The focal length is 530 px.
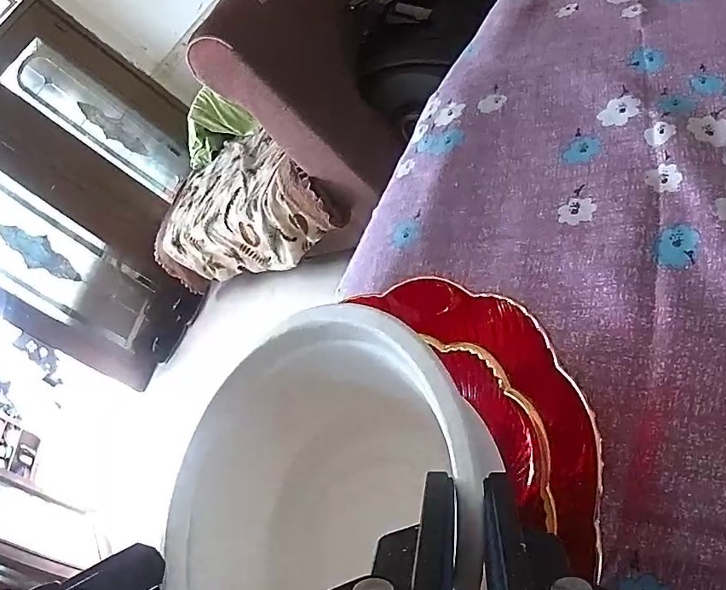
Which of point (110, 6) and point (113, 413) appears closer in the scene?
point (110, 6)

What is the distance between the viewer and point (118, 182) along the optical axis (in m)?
2.811

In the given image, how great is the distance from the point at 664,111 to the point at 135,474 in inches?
107.86

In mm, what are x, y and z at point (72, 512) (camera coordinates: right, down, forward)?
(-1748, 1169, 2509)

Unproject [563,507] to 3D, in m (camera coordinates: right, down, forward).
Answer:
(0.056, 0.061, 0.133)

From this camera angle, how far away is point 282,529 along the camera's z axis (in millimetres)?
189

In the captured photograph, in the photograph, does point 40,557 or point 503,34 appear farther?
point 40,557

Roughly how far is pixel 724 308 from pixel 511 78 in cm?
23.5

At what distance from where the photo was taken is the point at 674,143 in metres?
0.216

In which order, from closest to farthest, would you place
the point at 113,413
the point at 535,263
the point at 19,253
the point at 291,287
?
the point at 535,263, the point at 291,287, the point at 19,253, the point at 113,413

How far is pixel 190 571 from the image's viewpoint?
0.586ft

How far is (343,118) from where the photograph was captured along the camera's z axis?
1.347 m

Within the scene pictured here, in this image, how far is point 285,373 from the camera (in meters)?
0.192

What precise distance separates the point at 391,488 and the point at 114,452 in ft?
10.192

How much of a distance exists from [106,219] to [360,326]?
305.9cm

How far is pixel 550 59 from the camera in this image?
0.321m

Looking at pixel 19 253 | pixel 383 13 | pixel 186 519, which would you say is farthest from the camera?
pixel 19 253

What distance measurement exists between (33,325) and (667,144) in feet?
10.011

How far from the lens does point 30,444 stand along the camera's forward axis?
3.058 m

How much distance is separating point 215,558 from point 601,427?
0.160m

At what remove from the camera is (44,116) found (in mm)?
2509

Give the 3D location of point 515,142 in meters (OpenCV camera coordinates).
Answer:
(0.090, -0.094, 0.301)

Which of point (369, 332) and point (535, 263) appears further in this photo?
point (535, 263)
